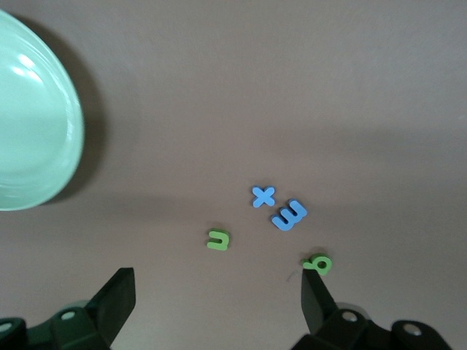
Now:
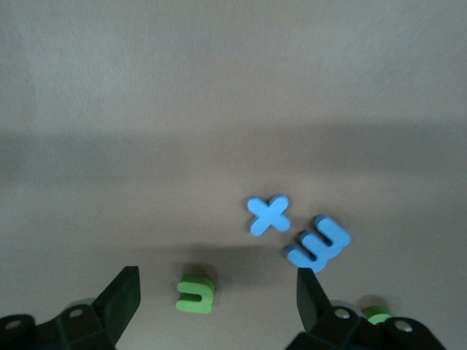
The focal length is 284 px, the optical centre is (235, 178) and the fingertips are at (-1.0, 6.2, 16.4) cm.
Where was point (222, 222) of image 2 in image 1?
[237, 198]
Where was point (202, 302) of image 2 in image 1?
[222, 243]
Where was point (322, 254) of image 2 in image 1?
[291, 220]
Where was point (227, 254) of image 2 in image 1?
[238, 217]
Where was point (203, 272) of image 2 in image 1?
[223, 226]
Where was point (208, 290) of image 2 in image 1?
[226, 237]
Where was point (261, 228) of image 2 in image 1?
[259, 204]
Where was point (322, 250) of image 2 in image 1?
[291, 218]
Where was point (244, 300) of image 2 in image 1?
[246, 244]
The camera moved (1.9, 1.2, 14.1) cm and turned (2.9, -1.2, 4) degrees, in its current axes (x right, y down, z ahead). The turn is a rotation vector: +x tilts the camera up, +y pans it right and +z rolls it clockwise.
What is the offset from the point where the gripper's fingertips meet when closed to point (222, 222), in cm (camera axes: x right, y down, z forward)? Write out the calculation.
Same point in image 1: (237, 198)
Lens distortion: small
Corrected for the turn = (237, 198) rotated by (-2.9, 1.2, -4) degrees = (245, 212)
Shift in x = 245 − 222 = 23 px
Pixels from centre = 245 − 235 = 10 px
Depth = (focal length × move right − pixels from centre × move ahead) / shift = (284 × 1.9 − 10 × 14.1) / 23 = (539.6 − 141) / 23 = 398.6 / 23 = 17.3 cm
Right of the camera = (x − centre x) × depth / focal length = (222 − 235) × 17.3 / 284 = -0.8 cm
Down from the camera = (y − centre y) × depth / focal length = (222 − 178) × 17.3 / 284 = 2.7 cm
From the fingertips = (right, down, depth) − fingertips = (-0.8, 2.7, 17.3) − (-1.0, 6.2, 16.4) = (0.2, -3.5, 0.9) cm
If I closed now, would that point be between the fingertips? no
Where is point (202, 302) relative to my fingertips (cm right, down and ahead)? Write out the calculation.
Same point in image 1: (222, 243)
Lens distortion: small
Corrected for the turn = (222, 243) rotated by (-2.9, 1.2, -4) degrees = (233, 259)
Shift in y = 259 − 302 = -43 px
Pixels from centre = 259 − 178 = 81 px
Depth = (focal length × move down − pixels from centre × move ahead) / shift = (284 × 1.2 − 81 × 14.1) / (-43) = (340.8 − 1142.1) / (-43) = -801.3 / (-43) = 18.6 cm
Right of the camera = (x − centre x) × depth / focal length = (202 − 235) × 18.6 / 284 = -2.2 cm
Down from the camera = (y − centre y) × depth / focal length = (302 − 178) × 18.6 / 284 = 8.1 cm
From the fingertips = (right, down, depth) − fingertips = (-2.2, 8.1, 18.6) − (-1.0, 6.2, 16.4) = (-1.2, 1.9, 2.2) cm
If I closed now, would that point be between the fingertips? no
